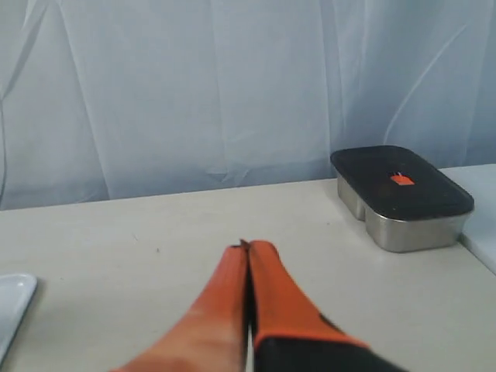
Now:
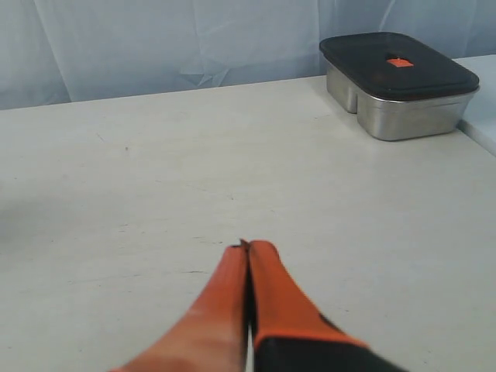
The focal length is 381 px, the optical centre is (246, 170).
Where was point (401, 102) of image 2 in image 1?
[404, 222]
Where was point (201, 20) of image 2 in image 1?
[227, 130]
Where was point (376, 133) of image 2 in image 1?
[383, 244]
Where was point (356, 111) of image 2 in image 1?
[364, 220]
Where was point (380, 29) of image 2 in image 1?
[384, 139]
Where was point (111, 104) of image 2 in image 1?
[144, 202]
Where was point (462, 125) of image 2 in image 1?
[462, 239]
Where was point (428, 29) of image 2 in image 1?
[430, 140]
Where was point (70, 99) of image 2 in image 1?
[108, 196]
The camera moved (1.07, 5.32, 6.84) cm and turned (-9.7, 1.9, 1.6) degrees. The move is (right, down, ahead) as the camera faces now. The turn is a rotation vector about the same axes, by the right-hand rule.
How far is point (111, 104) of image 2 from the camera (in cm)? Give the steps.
In image 1: (144, 202)
Lens distortion: small
Without the rotation = (144, 202) rotated by (9.7, -1.9, -1.6) degrees = (130, 140)
Parallax in y = 140 - 104 = 36 px
Pixels from centre = 140 - 170 = -30 px
Depth = (focal length * move down - pixels from centre * move ahead) / parallax = (381 * 5.32 - (-30) * 6.84) / 36 = (2026.92 - (-205.2)) / 36 = 2232.12 / 36 = 62.0 cm
